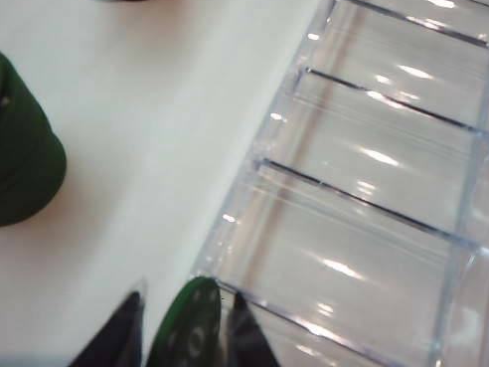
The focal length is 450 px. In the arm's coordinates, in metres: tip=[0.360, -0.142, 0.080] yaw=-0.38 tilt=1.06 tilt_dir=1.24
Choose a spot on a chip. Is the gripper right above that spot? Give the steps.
Chip: at (189, 327)
Where the gripper would land: (192, 318)
Offset right in the image ≈ -0.002 m
Offset up in the image ≈ -0.001 m
Image right, in the arm's axes = (cos(yaw), sin(yaw)) = (cos(-0.38), sin(-0.38)) = (0.929, -0.371)
Image up, in the arm's axes = (-sin(yaw), cos(yaw)) = (0.371, 0.929)
Move = offset right * image right + offset up * image up = -0.002 * (0.929, -0.371) + (-0.001) * (0.371, 0.929) = (-0.002, 0.000) m
Goal = tip + move = (0.360, -0.142) + (-0.002, 0.000) = (0.358, -0.142) m
Distance to move = sqrt((-0.002)^2 + 0.000^2) = 0.002 m
Lined up (within 0.02 m)? 0.002 < 0.02, so yes
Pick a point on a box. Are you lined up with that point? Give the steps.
Box: at (401, 189)
Where the gripper would land: (192, 318)
Offset right in the image ≈ 0.064 m
Offset up in the image ≈ 0.049 m
Image right, in the arm's axes = (cos(yaw), sin(yaw)) = (cos(-0.38), sin(-0.38)) = (0.929, -0.371)
Image up, in the arm's axes = (-sin(yaw), cos(yaw)) = (0.371, 0.929)
Move = offset right * image right + offset up * image up = 0.064 * (0.929, -0.371) + 0.049 * (0.371, 0.929) = (0.078, 0.022) m
Goal = tip + move = (0.360, -0.142) + (0.078, 0.022) = (0.438, -0.120) m
Distance to move = sqrt(0.078^2 + 0.022^2) = 0.081 m
Lined up (within 0.02 m)? 0.081 >= 0.02, so no
